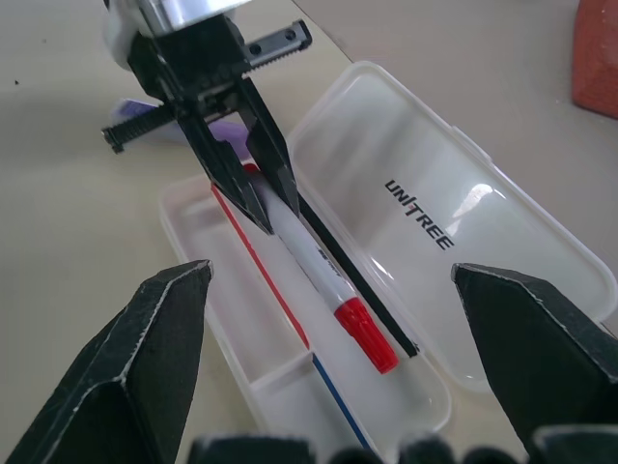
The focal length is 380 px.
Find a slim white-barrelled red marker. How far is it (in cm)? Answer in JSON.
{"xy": [326, 279], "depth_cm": 18.8}
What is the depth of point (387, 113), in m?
0.23
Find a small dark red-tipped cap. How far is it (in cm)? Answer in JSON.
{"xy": [352, 316], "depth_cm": 18.5}
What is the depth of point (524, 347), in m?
0.07
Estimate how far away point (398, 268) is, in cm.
22.8
